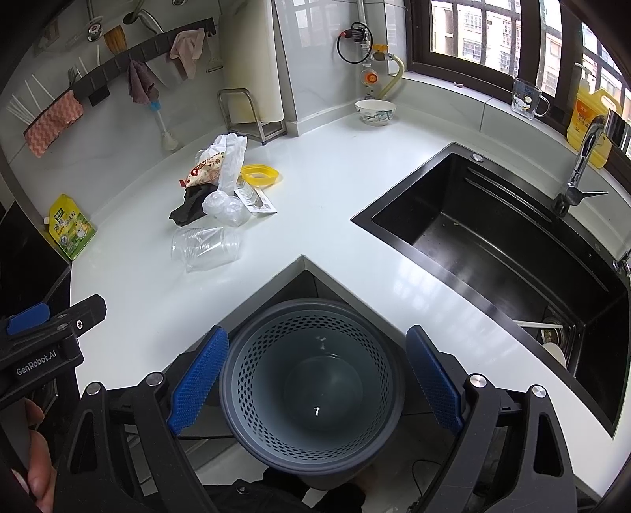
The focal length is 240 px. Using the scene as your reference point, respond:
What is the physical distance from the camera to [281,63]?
0.427m

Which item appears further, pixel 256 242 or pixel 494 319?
pixel 256 242

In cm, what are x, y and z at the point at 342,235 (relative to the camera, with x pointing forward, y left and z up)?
(35.8, -3.8, 5.0)

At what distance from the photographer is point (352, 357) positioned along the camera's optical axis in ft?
1.598

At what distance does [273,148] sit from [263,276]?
391mm

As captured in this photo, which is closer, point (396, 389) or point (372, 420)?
point (396, 389)

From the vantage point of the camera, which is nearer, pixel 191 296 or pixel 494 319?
pixel 494 319

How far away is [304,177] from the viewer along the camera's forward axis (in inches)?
18.08

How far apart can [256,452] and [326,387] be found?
29.1 cm

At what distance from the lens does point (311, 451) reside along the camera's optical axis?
316 mm

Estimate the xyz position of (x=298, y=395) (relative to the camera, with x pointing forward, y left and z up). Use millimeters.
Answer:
(513, 44, -295)

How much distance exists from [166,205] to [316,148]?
1.266 ft

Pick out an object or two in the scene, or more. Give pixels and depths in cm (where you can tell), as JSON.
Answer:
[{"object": "wrapper", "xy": [205, 172], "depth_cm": 38.2}, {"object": "tap", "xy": [580, 174]}, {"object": "black sink", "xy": [493, 253], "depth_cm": 53.4}, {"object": "grey perforated bin", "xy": [312, 387], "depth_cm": 52.6}, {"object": "cup", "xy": [205, 249], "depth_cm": 36.2}]

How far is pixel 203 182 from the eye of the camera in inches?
15.17

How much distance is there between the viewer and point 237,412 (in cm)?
30.4

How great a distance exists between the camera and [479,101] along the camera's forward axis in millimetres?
413

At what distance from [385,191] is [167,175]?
0.612 m

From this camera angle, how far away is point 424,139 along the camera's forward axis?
1.724ft
